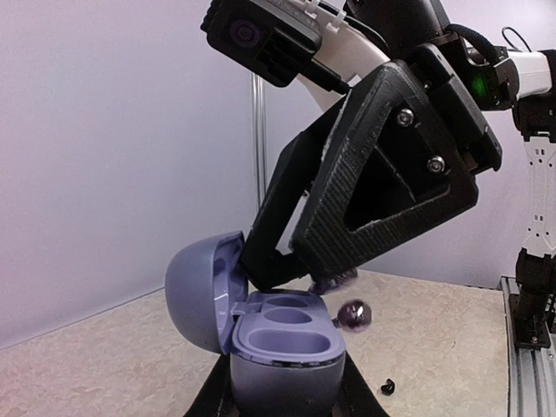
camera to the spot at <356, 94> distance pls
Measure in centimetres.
10
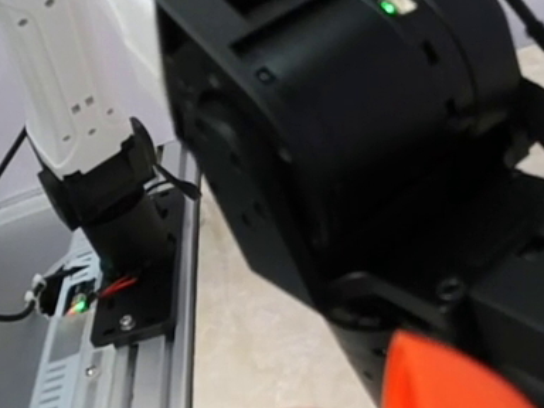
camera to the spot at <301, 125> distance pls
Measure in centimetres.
15
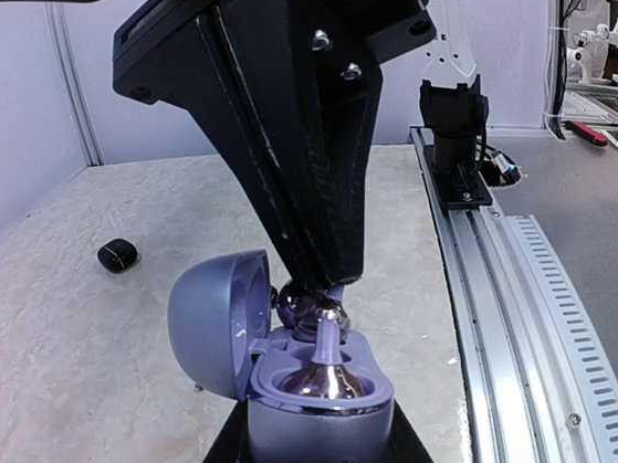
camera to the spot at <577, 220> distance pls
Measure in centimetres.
41
